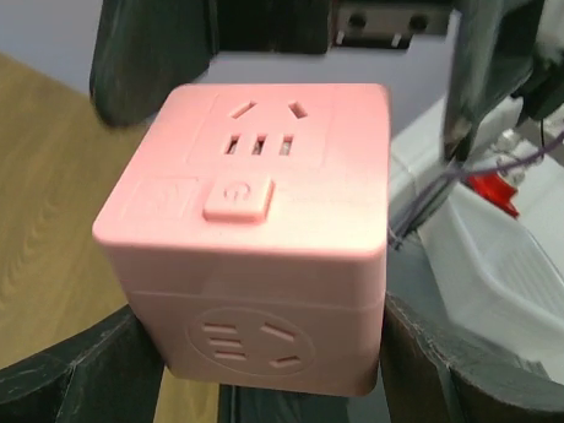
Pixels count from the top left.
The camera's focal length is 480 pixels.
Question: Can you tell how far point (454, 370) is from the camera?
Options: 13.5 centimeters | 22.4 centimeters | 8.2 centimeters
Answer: 8.2 centimeters

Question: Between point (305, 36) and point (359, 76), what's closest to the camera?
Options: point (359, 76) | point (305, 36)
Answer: point (305, 36)

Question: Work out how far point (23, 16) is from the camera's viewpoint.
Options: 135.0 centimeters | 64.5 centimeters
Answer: 64.5 centimeters

